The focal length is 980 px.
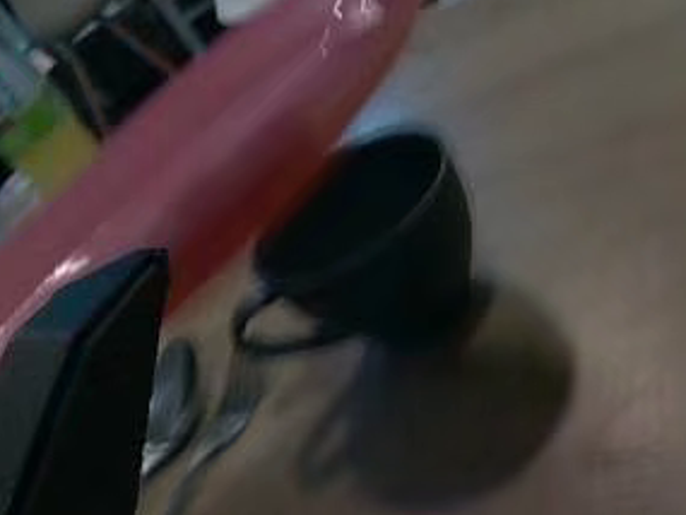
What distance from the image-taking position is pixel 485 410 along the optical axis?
340 mm

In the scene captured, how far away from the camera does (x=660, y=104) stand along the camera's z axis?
41.0 centimetres

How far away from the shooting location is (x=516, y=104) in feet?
1.58

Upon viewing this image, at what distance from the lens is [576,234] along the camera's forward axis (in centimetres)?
38.0

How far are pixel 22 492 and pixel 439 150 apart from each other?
0.946 ft

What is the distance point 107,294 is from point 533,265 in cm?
30.3

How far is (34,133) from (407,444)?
1.272 feet

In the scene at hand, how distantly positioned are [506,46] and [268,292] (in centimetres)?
26.0

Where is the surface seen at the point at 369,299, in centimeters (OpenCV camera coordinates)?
(0.9, 1.4, 34.1)

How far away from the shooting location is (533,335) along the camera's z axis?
1.155 ft

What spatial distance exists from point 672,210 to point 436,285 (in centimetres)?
9.2

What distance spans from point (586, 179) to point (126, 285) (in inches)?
13.05

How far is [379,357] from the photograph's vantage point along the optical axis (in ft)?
1.30

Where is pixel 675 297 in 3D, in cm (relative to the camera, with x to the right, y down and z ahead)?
(11.1, 1.3, 32.5)

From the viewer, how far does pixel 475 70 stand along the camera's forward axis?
1.768 feet

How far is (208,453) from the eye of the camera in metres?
0.42

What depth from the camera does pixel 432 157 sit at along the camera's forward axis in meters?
0.36

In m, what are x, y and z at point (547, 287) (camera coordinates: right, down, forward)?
(0.077, 0.011, 0.367)
